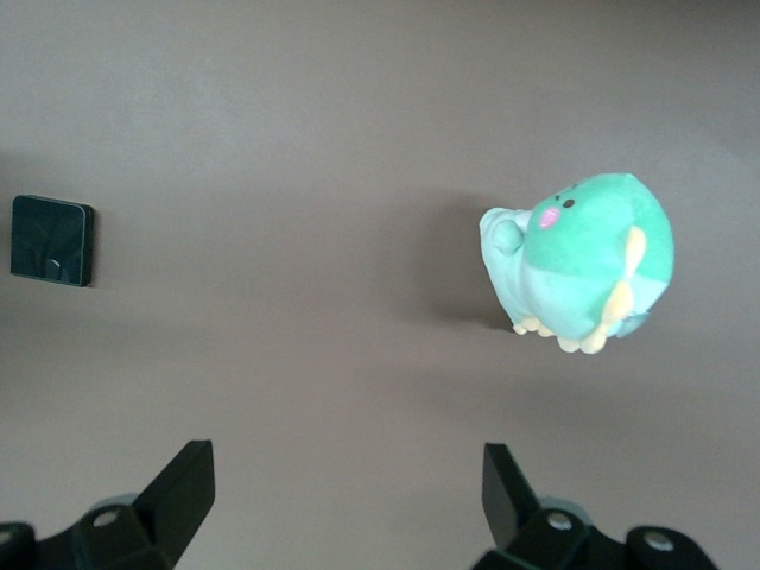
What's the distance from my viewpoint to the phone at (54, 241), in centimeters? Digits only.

46

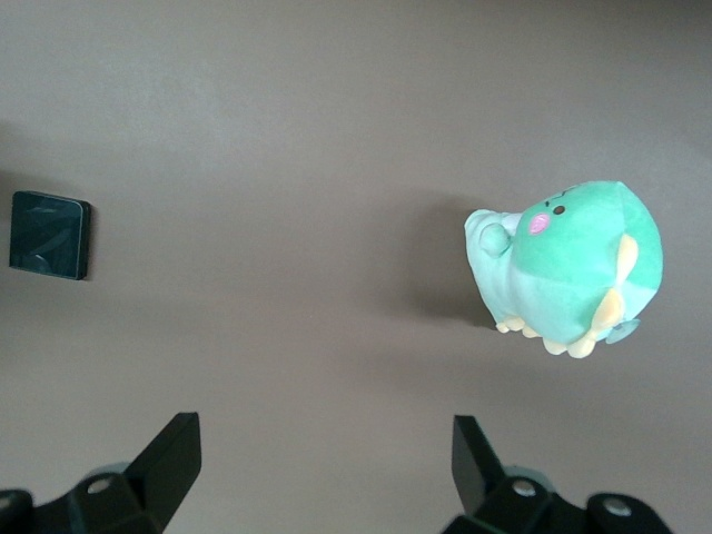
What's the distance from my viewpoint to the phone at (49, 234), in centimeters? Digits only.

44

